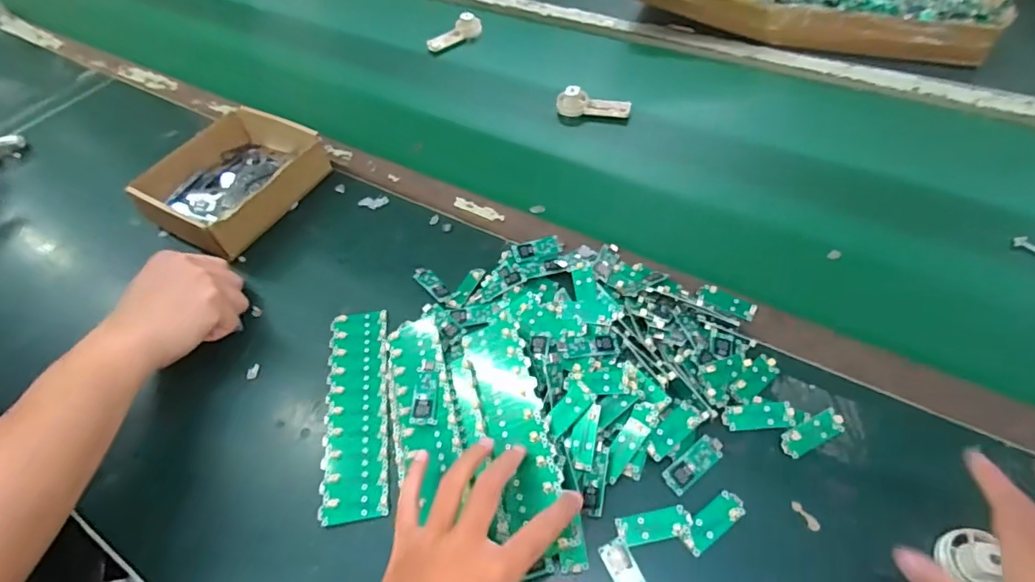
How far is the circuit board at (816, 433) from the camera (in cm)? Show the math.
Endpoints: (783, 451), (842, 416)
Actual span ≈ 5.2 cm
Span in pixels = sqrt((842 - 783)^2 + (451 - 416)^2) = 69 px
Focal length ≈ 520 px
Distance = focal length * actual span / span in pixels = 520 * 5.2 / 69 = 39.2 cm
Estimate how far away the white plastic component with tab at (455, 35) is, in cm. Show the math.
Endpoints: (426, 43), (481, 21)
Actual span ≈ 9.1 cm
Span in pixels = sqrt((481 - 426)^2 + (43 - 21)^2) = 59 px
Distance = focal length * actual span / span in pixels = 520 * 9.1 / 59 = 80.2 cm
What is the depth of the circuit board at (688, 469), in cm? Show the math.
Endpoints: (668, 487), (719, 440)
Actual span ≈ 5.1 cm
Span in pixels = sqrt((719 - 668)^2 + (487 - 440)^2) = 69 px
Distance = focal length * actual span / span in pixels = 520 * 5.1 / 69 = 38.4 cm
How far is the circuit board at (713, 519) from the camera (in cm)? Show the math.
Endpoints: (685, 546), (739, 498)
Actual span ≈ 5.1 cm
Span in pixels = sqrt((739 - 685)^2 + (546 - 498)^2) = 72 px
Distance = focal length * actual span / span in pixels = 520 * 5.1 / 72 = 36.8 cm
